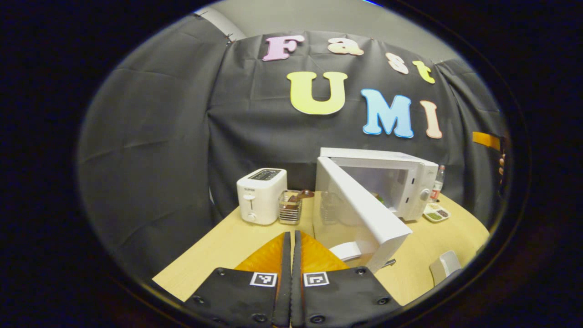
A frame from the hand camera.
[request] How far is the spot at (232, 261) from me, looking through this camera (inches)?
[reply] Approx. 11.1 inches
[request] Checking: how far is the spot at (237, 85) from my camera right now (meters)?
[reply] Approx. 0.752 meters
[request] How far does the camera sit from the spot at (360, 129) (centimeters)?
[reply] Approx. 72.8 centimeters
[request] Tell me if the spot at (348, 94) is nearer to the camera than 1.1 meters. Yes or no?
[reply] Yes
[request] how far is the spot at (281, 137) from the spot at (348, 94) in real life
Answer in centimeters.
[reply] Approx. 49.1 centimeters
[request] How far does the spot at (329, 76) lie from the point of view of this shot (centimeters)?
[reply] Approx. 69.2 centimeters
